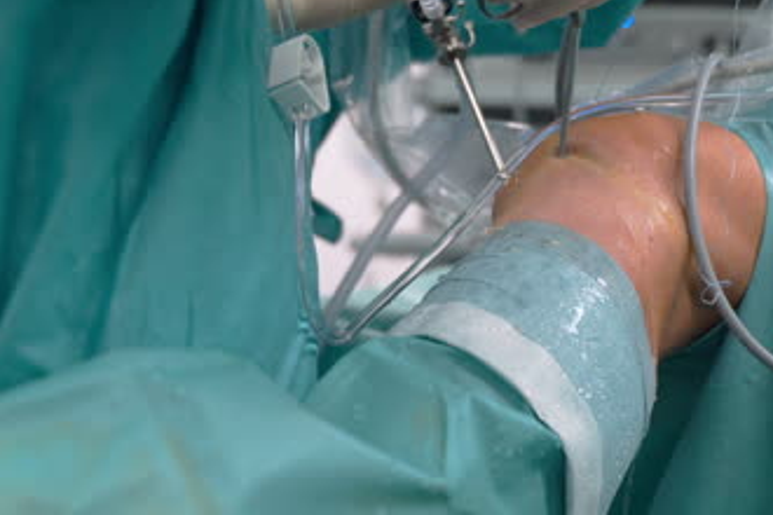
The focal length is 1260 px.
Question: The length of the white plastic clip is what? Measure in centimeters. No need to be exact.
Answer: Approximately 4 centimetres

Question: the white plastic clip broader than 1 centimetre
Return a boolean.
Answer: True

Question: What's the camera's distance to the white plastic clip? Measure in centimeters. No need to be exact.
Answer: Approximately 66 centimetres

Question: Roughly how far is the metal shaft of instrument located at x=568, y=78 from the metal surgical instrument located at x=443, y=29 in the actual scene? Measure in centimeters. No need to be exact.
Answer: Approximately 12 centimetres

